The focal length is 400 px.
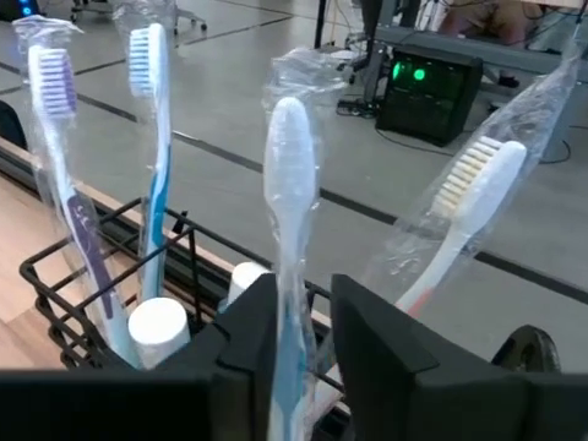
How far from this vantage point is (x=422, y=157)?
7.764ft

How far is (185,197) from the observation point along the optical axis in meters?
1.823

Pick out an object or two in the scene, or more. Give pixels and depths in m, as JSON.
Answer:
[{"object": "wrapped white brush handle", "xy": [288, 233], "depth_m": 0.114}]

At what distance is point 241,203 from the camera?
6.014ft

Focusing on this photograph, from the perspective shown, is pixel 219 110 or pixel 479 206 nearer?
pixel 479 206

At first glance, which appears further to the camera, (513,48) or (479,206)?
(513,48)

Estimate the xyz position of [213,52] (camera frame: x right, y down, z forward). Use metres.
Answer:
(-0.748, -1.563, 3.647)

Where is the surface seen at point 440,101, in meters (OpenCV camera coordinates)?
(0.857, -0.703, 2.405)

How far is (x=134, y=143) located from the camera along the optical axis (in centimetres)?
218.3

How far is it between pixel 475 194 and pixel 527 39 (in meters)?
2.860

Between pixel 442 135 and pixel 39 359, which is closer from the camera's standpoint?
pixel 39 359

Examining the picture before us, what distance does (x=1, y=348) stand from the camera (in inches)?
9.46

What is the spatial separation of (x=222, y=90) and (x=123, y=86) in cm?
71.9

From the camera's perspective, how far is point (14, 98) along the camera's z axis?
8.142 feet

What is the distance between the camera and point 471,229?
13.6cm

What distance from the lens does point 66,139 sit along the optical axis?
0.171 m

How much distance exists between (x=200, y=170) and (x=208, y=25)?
3.098 meters

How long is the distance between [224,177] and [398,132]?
123.7 centimetres
